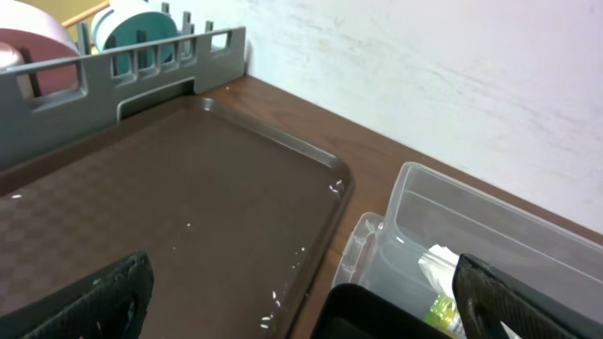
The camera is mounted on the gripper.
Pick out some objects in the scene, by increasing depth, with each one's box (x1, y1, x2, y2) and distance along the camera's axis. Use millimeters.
pink cup: [0, 0, 79, 95], 277 mm
brown tray: [0, 97, 352, 338], 334 mm
clear plastic container: [334, 163, 603, 323], 351 mm
gray dish rack: [0, 13, 246, 171], 371 mm

